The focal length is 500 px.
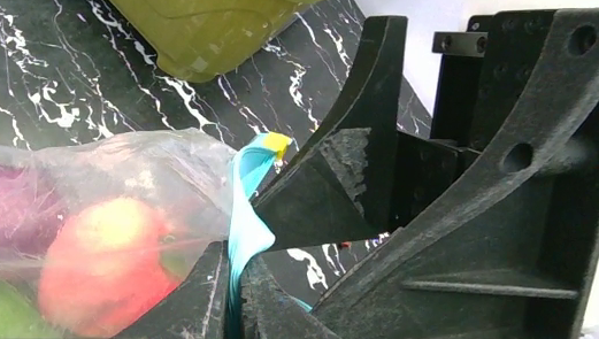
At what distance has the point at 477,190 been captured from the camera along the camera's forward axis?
0.462 ft

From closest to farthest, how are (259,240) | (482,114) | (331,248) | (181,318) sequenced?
1. (181,318)
2. (259,240)
3. (482,114)
4. (331,248)

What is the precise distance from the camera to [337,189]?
0.728 feet

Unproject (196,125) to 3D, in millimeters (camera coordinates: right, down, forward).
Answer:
(-104, -44, 493)

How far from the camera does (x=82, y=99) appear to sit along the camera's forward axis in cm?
42.4

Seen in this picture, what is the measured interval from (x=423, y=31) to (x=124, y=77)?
0.496m

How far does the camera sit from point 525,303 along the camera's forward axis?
0.523ft

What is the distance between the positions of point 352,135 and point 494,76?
61 mm

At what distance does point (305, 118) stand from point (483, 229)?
46.1 cm

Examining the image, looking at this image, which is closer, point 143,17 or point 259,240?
point 259,240

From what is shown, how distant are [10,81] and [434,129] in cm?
34.4

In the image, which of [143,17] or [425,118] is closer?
[143,17]

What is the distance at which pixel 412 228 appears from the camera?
0.144 metres

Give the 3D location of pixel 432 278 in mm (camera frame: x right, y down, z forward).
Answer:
(38, 32, 147)

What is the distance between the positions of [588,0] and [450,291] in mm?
647

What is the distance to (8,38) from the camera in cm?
40.4

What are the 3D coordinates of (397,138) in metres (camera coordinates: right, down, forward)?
(0.043, -0.014, 0.230)

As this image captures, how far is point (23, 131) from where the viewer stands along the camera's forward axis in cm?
37.8

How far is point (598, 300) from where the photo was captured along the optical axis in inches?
18.64

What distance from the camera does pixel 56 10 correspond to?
44.8 centimetres

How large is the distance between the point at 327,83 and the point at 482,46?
18.53 inches

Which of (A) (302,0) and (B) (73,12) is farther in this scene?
(B) (73,12)

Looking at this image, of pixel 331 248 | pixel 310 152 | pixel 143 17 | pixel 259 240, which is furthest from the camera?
pixel 331 248
